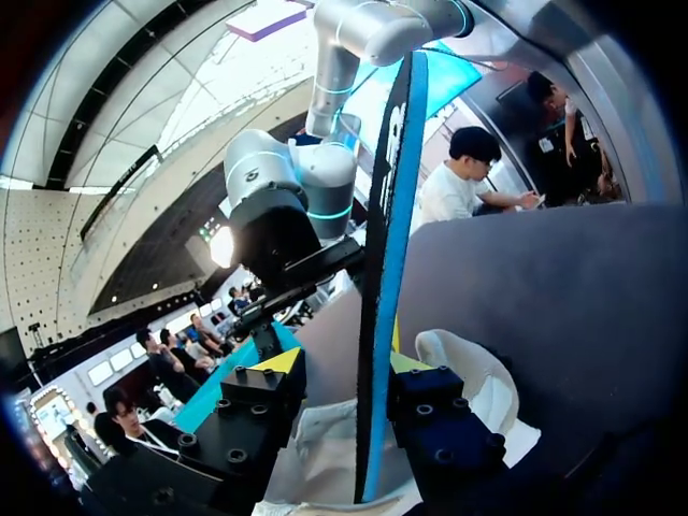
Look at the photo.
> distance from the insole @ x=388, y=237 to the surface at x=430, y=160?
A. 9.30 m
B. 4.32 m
B.
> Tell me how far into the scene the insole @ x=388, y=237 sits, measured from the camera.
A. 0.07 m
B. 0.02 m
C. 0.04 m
A.
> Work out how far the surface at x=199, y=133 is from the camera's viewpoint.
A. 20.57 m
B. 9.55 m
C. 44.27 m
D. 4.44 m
D.
